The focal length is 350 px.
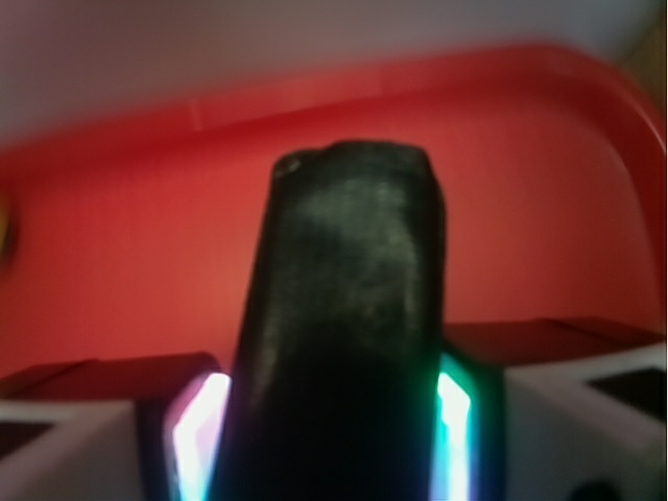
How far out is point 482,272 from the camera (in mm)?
120

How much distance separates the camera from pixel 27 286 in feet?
0.406

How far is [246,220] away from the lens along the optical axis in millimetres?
125

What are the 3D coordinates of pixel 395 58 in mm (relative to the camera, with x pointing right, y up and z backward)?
(29, 73, -125)

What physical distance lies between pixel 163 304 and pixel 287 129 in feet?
0.257

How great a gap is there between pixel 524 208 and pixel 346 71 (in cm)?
8.3

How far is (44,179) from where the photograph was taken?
127mm

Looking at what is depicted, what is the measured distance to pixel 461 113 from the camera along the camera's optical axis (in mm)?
128

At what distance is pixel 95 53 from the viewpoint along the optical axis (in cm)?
11.0

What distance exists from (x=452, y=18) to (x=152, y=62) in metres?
0.106

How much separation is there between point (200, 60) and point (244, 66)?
1.6 cm

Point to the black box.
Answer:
[344, 313]

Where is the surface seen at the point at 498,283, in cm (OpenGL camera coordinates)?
(6.4, -1.0, -12.0)

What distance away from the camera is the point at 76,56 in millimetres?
109

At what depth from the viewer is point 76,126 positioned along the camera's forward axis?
12.8 cm
